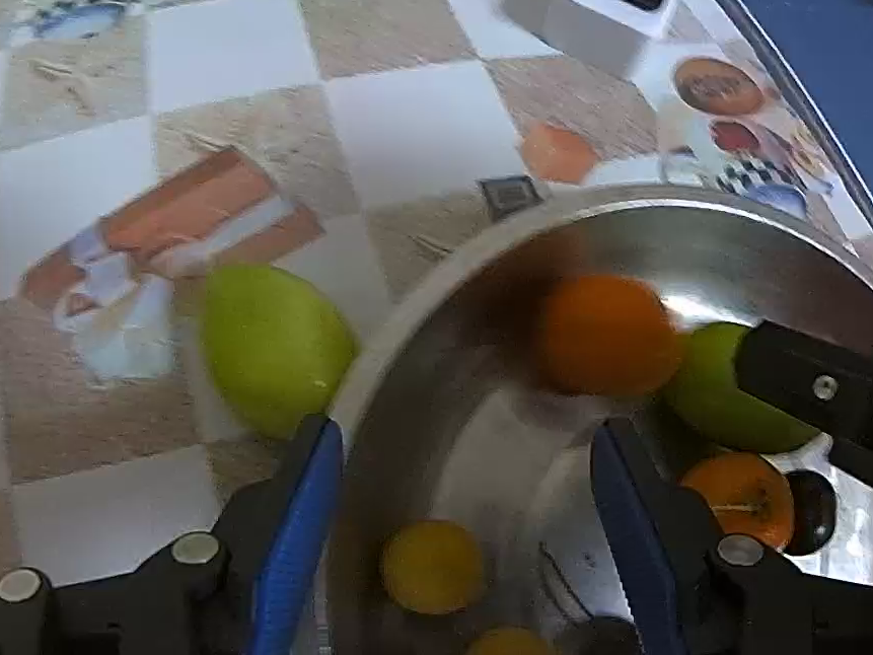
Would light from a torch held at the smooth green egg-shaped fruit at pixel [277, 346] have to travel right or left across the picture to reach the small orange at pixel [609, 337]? right
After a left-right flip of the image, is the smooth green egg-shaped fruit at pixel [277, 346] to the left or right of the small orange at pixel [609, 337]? right
